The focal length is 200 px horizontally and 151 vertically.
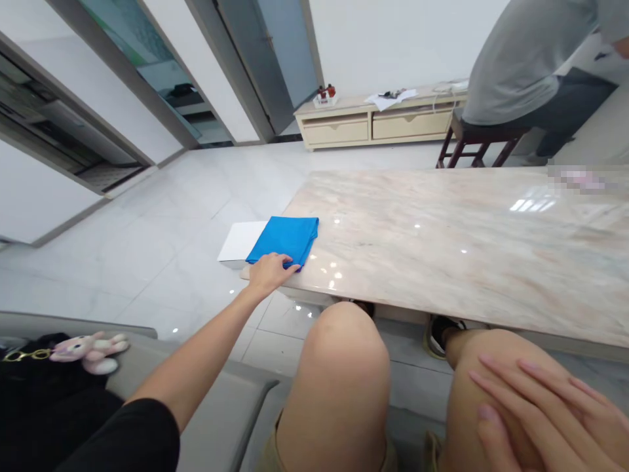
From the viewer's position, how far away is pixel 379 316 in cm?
79.1

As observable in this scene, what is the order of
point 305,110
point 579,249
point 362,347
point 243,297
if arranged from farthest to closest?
point 305,110
point 579,249
point 243,297
point 362,347

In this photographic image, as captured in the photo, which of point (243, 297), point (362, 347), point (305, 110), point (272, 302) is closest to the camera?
point (362, 347)

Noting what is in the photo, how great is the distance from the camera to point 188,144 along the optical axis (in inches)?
117.54

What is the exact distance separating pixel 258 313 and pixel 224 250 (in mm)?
472

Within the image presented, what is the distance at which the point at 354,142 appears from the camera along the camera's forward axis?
1876mm

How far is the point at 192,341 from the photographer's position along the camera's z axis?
1.041 feet

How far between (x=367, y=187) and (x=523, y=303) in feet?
2.03

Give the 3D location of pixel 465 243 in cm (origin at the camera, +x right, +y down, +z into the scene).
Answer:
(39.8, 2.7, 52.5)

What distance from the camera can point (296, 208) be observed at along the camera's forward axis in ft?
2.59

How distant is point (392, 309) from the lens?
2.453 ft

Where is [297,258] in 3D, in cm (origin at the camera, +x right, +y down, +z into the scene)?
(-4.9, 8.7, 58.5)

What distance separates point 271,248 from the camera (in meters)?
0.63

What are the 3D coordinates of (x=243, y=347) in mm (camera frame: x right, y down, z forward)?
(-306, 637, 889)

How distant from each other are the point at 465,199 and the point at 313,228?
0.50 meters

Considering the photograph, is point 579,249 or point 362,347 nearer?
point 362,347

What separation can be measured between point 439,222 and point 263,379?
0.72m

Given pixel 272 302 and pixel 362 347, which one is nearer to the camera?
pixel 362 347

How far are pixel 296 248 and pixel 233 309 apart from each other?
0.28 m

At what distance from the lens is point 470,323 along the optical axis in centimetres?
60.4

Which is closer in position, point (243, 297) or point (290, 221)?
point (243, 297)

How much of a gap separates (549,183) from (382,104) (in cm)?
146.0

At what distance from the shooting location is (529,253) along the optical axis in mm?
476
